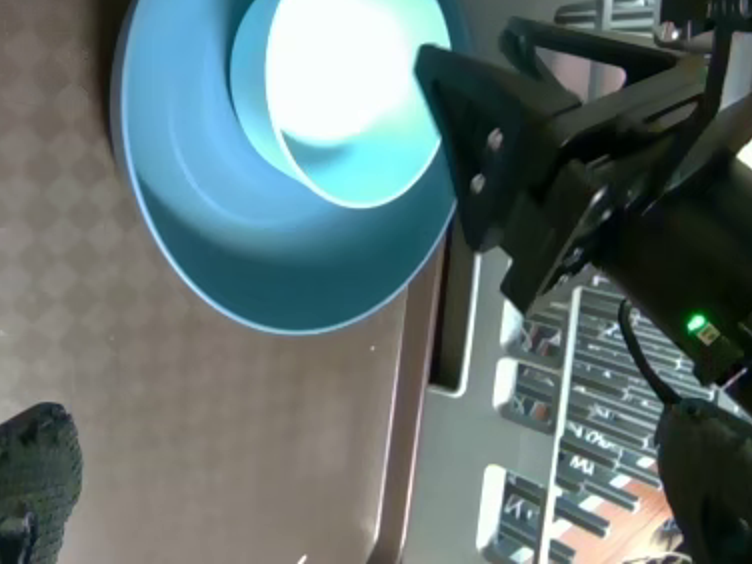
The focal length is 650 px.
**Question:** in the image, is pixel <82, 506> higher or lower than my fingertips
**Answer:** Lower.

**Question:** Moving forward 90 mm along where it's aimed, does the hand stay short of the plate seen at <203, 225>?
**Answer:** Yes.

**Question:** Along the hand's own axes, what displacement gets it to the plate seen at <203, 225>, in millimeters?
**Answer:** Left 74 mm, down 69 mm and forward 196 mm.

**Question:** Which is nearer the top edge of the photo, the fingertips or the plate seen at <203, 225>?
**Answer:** The plate seen at <203, 225>.

